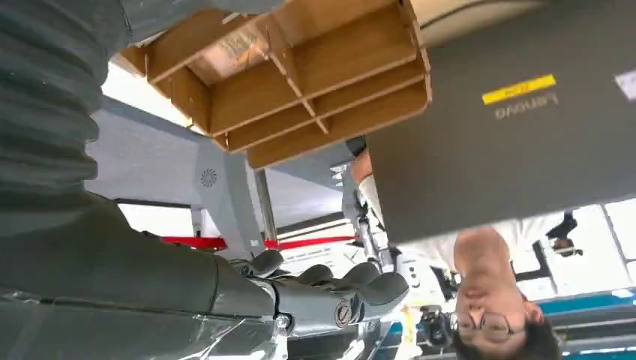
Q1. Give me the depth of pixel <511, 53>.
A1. 382 mm

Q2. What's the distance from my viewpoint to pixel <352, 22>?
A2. 271 mm

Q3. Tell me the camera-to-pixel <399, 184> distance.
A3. 369 mm

